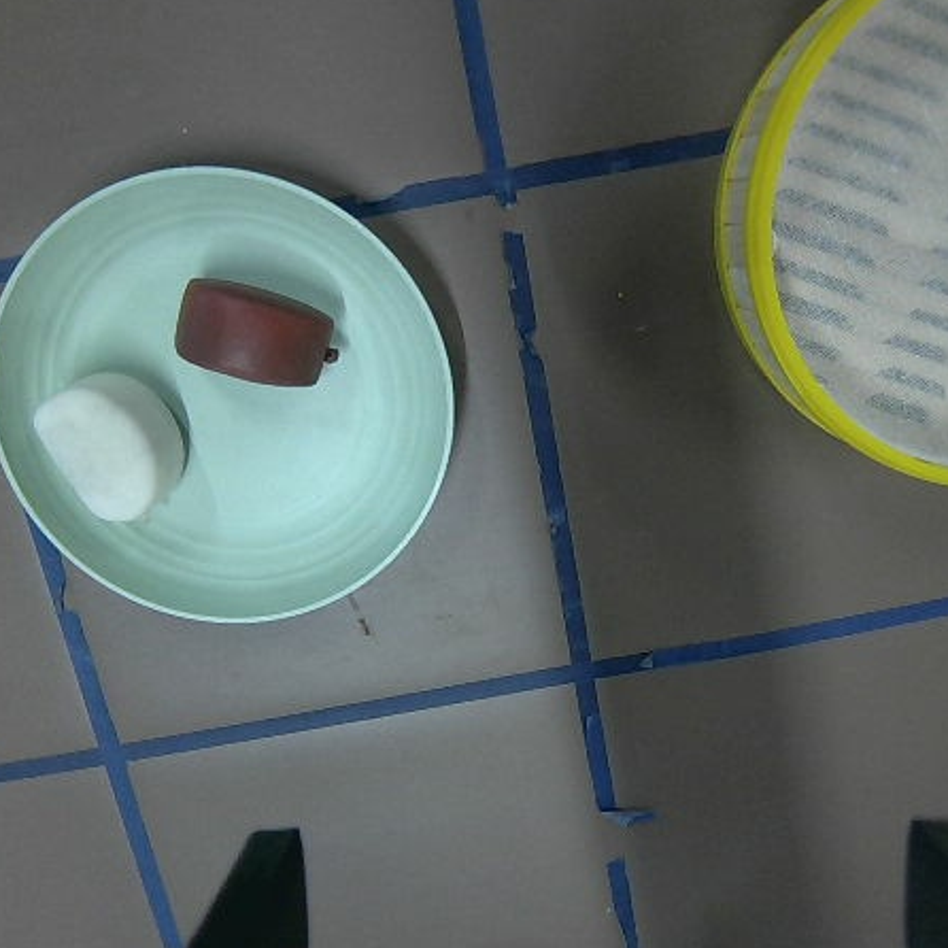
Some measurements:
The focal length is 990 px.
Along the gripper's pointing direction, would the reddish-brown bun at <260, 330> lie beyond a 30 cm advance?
no

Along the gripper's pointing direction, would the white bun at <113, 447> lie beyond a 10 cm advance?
yes

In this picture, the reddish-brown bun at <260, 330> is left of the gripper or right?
left

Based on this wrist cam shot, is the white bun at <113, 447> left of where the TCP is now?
yes

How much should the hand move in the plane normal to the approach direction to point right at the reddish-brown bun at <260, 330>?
12.1 cm left / 9.8 cm up

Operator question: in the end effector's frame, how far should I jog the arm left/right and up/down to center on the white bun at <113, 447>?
18.6 cm left / 5.0 cm up

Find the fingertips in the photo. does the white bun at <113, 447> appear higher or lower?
higher

